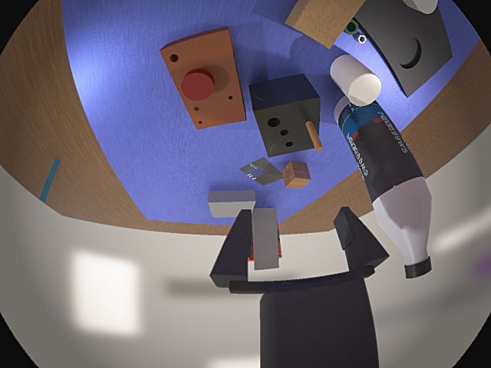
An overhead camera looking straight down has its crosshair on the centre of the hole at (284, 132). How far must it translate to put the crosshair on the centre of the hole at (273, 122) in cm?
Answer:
1.9 centimeters
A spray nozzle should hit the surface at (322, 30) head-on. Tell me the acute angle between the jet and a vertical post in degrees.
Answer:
0°
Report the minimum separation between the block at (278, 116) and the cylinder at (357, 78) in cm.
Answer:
3.2 centimeters
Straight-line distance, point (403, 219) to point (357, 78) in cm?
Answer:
13.0 centimeters
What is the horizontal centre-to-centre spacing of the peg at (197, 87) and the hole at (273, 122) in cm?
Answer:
7.6 centimeters
